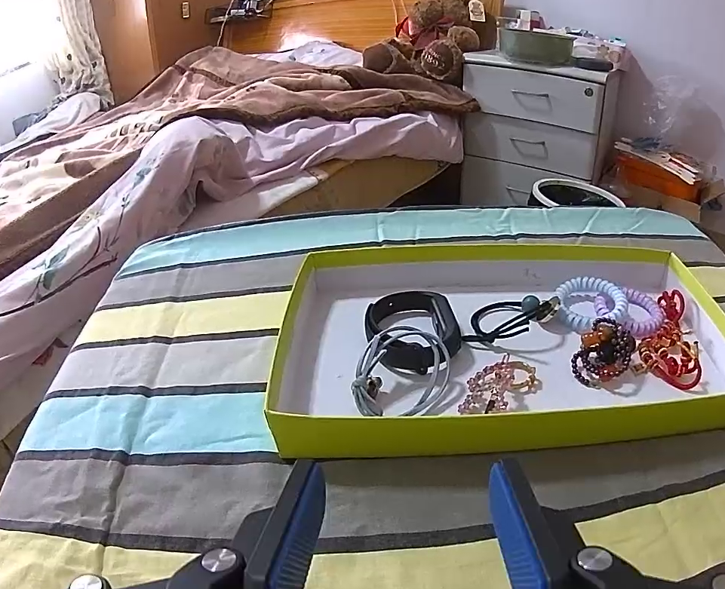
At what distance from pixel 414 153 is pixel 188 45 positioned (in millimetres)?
1669

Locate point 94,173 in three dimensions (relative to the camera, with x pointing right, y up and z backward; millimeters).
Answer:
(-556, 263, -825)

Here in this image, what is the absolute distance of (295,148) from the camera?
0.910 m

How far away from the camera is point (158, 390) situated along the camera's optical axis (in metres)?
0.269

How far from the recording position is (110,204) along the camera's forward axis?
2.006 ft

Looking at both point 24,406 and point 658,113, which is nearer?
point 24,406

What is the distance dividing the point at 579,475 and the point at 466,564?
7.4cm

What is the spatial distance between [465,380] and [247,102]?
957 millimetres

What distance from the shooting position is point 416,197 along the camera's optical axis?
134.3 cm

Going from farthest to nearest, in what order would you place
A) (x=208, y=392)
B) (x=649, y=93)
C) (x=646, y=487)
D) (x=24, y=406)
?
(x=649, y=93) → (x=24, y=406) → (x=208, y=392) → (x=646, y=487)

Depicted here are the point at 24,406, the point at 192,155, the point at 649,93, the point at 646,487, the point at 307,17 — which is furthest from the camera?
the point at 307,17

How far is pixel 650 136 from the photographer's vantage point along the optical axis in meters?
1.263

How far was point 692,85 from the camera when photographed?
1.143 m

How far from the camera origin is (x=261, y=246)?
1.329ft

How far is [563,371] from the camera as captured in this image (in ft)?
0.832

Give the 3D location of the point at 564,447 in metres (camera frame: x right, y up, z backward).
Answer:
(0.103, -0.077, -0.211)

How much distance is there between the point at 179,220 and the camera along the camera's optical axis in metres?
0.719

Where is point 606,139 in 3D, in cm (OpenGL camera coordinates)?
(70.6, 48.3, -118.7)

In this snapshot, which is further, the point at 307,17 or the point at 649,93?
the point at 307,17

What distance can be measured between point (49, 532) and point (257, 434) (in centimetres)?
13.5

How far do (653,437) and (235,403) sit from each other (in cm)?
23.8

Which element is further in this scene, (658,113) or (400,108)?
(658,113)

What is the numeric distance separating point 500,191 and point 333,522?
4.186 feet
